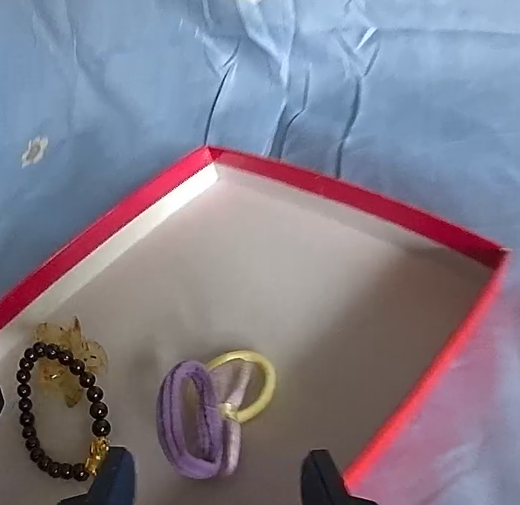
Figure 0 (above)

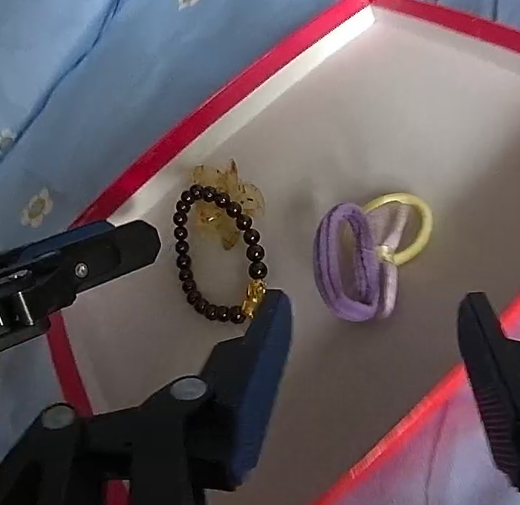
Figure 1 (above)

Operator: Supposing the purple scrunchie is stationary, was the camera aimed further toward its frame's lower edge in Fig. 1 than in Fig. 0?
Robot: yes
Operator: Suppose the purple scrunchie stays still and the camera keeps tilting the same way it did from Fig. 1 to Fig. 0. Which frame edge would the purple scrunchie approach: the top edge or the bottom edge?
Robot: the bottom edge
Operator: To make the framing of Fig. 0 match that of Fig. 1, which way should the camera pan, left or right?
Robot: left
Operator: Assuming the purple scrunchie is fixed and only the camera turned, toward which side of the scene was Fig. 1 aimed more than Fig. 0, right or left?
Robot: left
